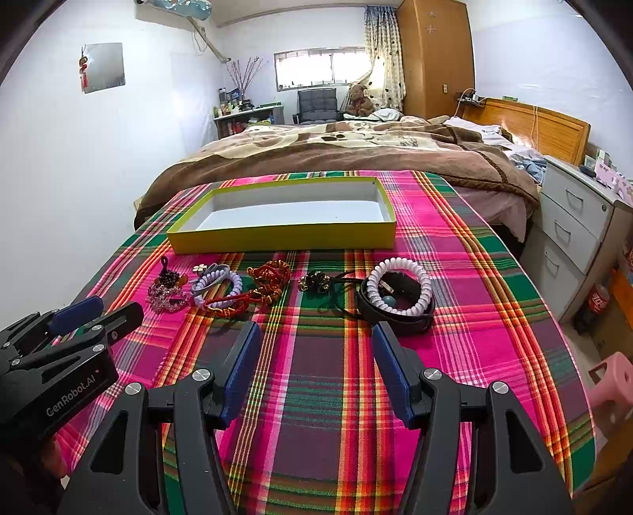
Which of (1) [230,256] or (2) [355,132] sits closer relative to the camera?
(1) [230,256]

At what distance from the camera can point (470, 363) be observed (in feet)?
0.464

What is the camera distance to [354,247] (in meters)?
0.261

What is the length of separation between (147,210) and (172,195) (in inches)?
5.66

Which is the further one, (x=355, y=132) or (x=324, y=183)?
(x=355, y=132)

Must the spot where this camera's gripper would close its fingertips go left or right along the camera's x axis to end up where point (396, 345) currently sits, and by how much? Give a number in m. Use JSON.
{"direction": "right", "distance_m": 0.032}

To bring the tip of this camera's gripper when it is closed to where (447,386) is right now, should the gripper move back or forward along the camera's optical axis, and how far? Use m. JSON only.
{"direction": "back", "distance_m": 0.063}

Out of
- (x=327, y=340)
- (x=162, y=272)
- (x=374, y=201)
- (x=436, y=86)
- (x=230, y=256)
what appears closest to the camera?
(x=327, y=340)

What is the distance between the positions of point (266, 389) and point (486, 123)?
2.265 metres

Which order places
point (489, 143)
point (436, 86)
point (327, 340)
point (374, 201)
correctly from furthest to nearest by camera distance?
point (436, 86) > point (489, 143) > point (374, 201) > point (327, 340)

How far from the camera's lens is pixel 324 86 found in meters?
2.378

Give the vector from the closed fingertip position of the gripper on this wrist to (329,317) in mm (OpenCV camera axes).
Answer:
(11, 5, 65)

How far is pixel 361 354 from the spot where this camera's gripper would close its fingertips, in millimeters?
54

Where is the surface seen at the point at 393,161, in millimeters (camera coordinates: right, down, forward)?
(277, -367, 772)

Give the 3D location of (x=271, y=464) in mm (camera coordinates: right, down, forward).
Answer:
(-25, 115, 105)

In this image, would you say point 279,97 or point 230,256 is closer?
point 230,256

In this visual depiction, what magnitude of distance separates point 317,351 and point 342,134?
3.893 ft

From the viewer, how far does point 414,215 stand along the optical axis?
0.320m

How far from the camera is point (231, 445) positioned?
11.4 cm

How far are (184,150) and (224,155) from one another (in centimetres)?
141.1

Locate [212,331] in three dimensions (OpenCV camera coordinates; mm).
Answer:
(-87, 56, 189)

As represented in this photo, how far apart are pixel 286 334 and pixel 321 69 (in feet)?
10.569

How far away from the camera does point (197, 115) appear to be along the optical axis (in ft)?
6.407

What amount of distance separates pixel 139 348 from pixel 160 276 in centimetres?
8.8

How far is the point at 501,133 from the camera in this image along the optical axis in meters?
1.136

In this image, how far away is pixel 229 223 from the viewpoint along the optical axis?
1.128ft

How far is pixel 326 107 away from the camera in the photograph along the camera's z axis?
2407mm
